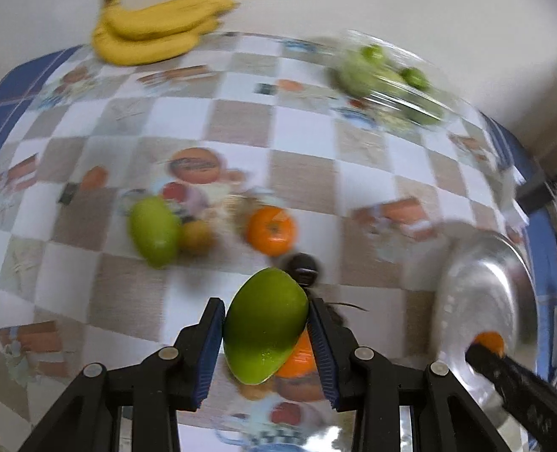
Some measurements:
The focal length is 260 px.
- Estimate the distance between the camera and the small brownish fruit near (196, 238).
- 17.8 centimeters.
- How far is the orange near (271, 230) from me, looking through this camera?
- 17.8 centimeters.
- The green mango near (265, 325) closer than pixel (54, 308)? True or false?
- True.
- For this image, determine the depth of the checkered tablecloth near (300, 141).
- 25.1 centimeters.
